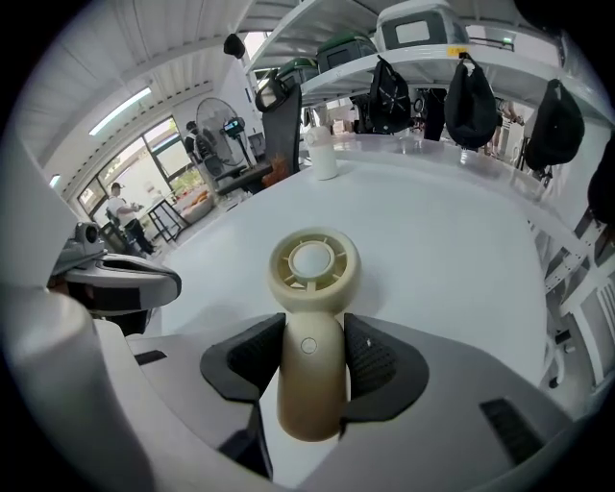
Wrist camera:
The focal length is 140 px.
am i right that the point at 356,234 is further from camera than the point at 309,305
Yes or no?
yes

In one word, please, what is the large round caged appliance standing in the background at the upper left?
Fan

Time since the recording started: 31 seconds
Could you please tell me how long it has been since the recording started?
31 seconds

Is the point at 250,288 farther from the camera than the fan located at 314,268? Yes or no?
yes

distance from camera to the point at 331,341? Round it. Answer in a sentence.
Seen from the camera, the point at 331,341 lies at a depth of 8 centimeters.

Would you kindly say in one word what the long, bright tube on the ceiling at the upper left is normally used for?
Lighting

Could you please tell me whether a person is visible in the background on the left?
Yes, there is.

